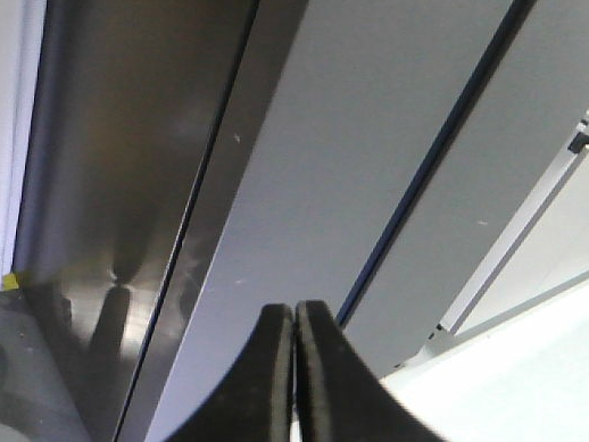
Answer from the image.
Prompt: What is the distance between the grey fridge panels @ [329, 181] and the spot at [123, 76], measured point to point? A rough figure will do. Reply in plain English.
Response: It's about 31 cm.

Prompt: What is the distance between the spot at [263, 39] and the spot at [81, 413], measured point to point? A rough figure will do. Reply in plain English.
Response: It's about 89 cm.

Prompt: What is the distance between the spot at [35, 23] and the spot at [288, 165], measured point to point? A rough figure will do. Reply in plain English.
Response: It's about 52 cm.

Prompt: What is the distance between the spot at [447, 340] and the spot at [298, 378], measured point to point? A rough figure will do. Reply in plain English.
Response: It's about 159 cm.

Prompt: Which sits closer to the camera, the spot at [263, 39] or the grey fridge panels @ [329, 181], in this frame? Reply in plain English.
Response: The spot at [263, 39] is nearer the lens.

